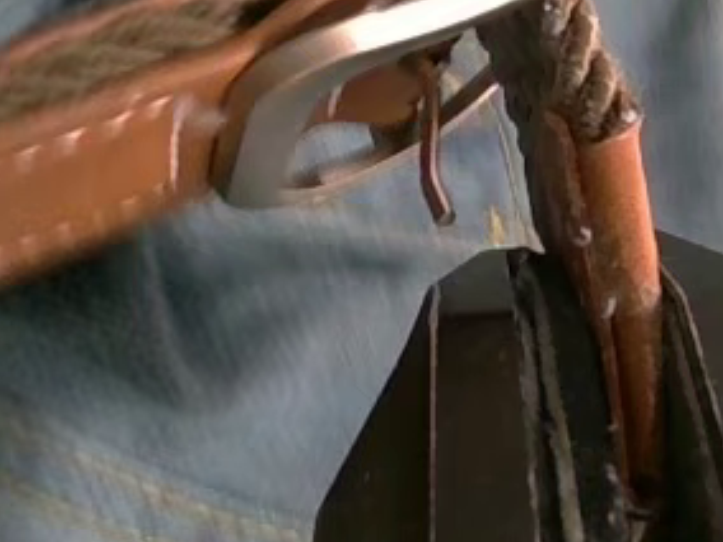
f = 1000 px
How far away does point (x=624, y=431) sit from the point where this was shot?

Roughly 7.0 centimeters

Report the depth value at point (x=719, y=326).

Roughly 6.8 centimeters

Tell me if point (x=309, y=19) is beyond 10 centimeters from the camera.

No

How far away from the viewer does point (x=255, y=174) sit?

Roughly 7.4 centimeters

